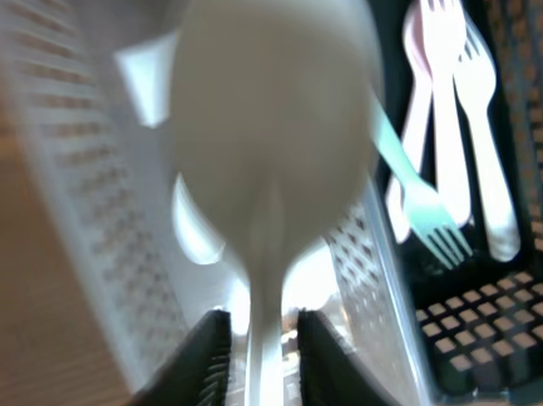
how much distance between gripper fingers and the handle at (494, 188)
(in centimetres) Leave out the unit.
22.7
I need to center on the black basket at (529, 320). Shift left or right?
right
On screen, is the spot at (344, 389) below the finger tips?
yes
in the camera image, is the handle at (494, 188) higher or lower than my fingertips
higher
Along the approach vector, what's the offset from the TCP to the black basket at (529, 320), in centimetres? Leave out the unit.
9.9
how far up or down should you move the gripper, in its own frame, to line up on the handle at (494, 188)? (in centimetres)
down by 4.3
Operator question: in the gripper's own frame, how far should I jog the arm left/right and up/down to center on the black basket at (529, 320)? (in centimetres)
right by 15.2, then down by 9.3
